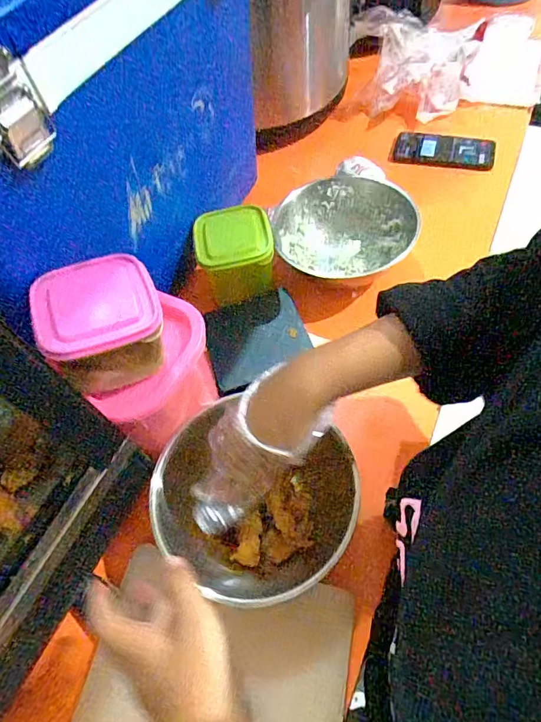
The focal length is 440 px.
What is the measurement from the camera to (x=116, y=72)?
561mm

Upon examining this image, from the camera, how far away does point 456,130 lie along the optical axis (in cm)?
85.7

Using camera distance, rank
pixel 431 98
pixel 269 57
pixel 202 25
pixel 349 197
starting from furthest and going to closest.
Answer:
pixel 431 98 → pixel 269 57 → pixel 349 197 → pixel 202 25

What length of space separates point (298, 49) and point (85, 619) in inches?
35.27

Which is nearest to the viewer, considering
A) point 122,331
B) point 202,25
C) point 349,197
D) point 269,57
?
point 122,331

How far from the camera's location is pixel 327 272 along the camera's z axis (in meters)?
0.66

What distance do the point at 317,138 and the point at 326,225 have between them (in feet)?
1.04

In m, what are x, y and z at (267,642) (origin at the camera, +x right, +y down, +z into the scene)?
(-0.002, 0.265, 0.411)

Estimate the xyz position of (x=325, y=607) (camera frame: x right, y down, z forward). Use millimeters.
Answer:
(55, 244, 432)

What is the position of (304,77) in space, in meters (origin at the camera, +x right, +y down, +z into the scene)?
(0.063, -0.526, 0.810)

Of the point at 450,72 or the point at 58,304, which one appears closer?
the point at 58,304

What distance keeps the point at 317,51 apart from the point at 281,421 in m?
0.75

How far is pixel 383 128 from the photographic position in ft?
2.85

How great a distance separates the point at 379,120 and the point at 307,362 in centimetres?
70.3

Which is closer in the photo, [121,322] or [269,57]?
[121,322]

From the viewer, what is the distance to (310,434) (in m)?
0.35

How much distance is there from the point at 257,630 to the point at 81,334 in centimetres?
31.9

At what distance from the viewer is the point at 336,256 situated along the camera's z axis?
2.194 ft

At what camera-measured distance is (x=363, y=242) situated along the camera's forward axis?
67.5 cm

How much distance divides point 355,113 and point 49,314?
2.443 ft

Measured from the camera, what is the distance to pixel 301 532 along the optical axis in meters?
0.42

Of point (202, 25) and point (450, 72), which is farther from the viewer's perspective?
point (450, 72)

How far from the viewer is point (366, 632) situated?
41.9 cm
